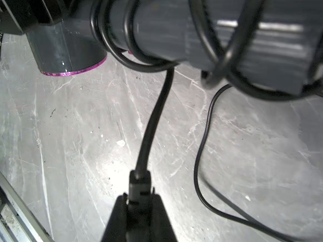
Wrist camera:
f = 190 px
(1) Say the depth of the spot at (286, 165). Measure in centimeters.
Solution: That's 24.3 centimeters.
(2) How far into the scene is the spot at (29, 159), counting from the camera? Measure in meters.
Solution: Close to 0.332 meters.
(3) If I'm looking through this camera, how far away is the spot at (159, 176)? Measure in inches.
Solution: The camera is 10.8 inches from the spot at (159, 176).
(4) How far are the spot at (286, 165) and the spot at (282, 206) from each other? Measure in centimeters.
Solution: Approximately 4.3 centimeters.
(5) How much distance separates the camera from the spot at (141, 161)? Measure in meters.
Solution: It's 0.090 meters away.
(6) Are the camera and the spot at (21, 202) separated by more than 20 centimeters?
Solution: Yes
